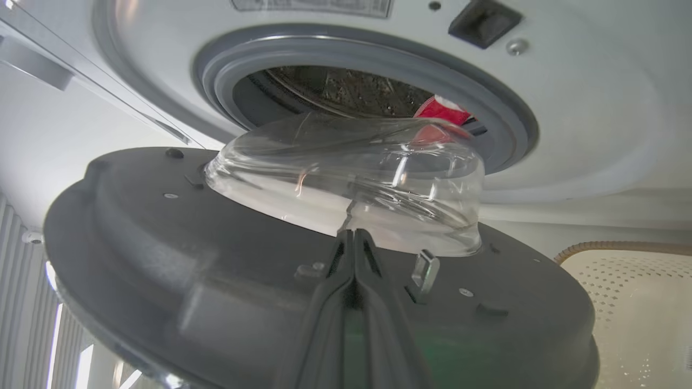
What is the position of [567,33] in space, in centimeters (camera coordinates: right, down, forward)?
(9.2, -6.6, 10.3)

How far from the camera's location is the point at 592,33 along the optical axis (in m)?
0.099

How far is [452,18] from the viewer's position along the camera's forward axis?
0.112 metres

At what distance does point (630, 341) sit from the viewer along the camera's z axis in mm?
341

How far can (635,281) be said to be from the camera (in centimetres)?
32.4

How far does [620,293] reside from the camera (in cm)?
33.7

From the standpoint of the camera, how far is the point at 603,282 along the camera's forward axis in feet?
1.104

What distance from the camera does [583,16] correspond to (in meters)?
0.093

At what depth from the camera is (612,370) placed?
336 mm

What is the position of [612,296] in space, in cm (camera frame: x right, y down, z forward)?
(36.8, 14.0, 34.0)
